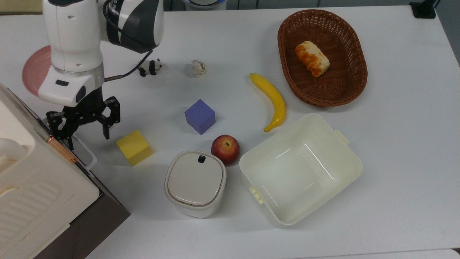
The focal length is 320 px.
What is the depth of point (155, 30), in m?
0.592
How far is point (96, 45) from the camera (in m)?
0.553
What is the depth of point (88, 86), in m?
0.581
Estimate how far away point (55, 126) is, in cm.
64.2
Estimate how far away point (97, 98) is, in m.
0.633
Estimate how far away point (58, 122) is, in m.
0.644
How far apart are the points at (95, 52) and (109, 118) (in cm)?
20.6
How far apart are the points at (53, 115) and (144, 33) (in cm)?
24.9
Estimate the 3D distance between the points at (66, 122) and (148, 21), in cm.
28.8
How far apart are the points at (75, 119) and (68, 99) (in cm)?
12.8
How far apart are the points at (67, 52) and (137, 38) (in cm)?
12.0
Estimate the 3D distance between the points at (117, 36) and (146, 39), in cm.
5.3
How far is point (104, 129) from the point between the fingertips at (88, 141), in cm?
4.3
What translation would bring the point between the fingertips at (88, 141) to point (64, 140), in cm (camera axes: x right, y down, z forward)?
-2.8, -0.4, -5.3
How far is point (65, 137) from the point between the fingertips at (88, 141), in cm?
6.7
